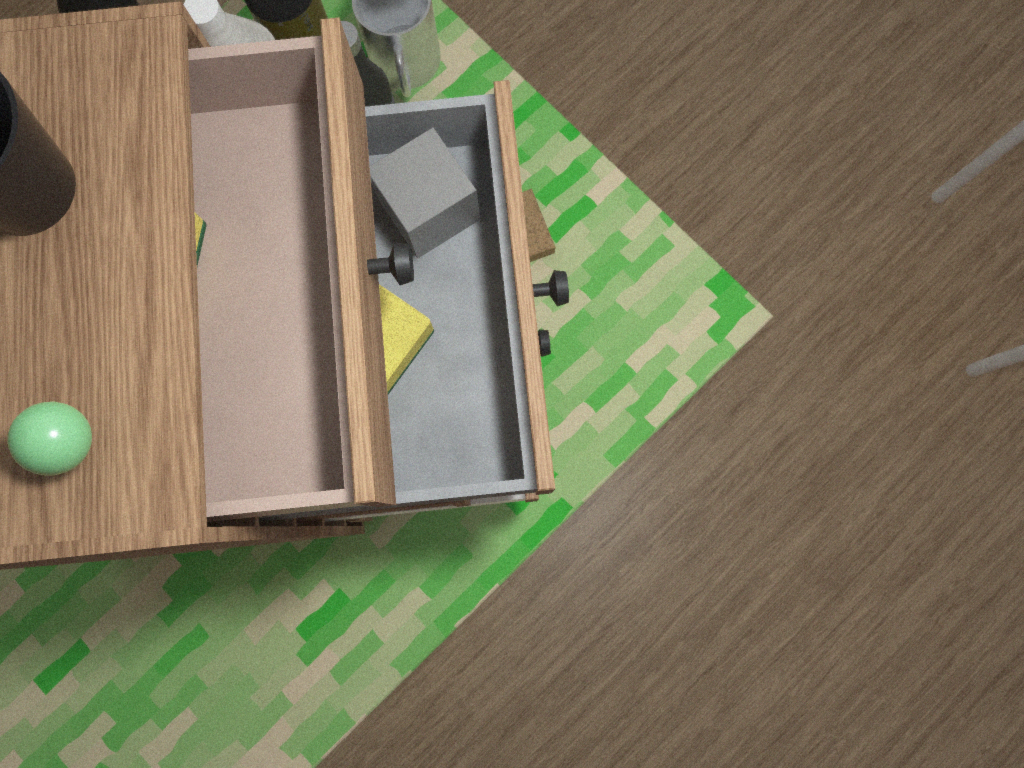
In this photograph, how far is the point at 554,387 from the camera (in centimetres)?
94.8

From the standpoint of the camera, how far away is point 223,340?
22.19 inches

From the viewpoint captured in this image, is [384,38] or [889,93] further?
[889,93]

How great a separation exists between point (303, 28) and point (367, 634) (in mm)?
666

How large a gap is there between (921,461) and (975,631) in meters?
0.341

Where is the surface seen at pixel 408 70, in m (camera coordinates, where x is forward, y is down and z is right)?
(0.973, -0.373, -0.123)

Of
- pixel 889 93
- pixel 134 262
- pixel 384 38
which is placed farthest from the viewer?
pixel 889 93

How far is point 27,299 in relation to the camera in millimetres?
476

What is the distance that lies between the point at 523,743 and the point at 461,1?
1584 mm

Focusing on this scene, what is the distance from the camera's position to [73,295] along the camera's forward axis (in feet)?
1.561

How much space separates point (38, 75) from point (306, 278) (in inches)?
7.84

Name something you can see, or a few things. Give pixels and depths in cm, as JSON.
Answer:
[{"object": "mug", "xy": [400, 46], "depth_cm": 91.8}, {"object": "ball", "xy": [49, 438], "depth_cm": 42.4}]

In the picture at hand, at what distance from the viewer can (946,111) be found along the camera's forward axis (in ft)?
5.859

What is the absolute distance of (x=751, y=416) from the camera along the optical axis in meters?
1.676

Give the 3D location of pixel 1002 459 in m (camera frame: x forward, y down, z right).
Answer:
(1.656, 0.153, 0.994)

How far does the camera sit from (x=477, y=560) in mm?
915

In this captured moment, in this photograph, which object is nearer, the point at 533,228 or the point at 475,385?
the point at 475,385

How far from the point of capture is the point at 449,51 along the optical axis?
3.352ft
